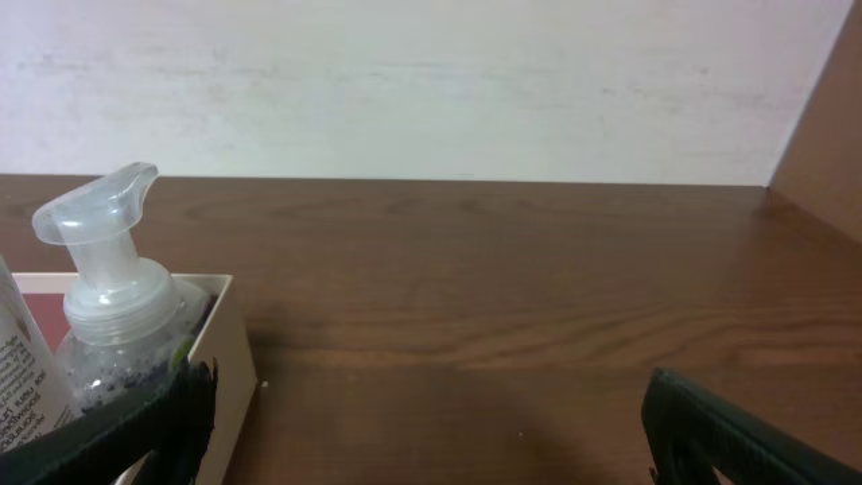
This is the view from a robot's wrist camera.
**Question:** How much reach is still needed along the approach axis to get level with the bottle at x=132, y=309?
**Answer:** 8.2 cm more.

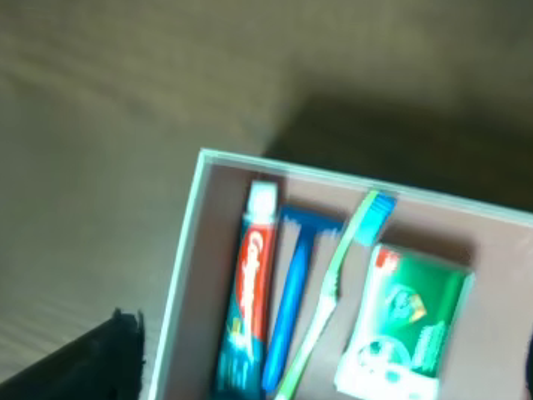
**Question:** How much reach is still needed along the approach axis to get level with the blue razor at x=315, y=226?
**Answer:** 18.3 cm more.

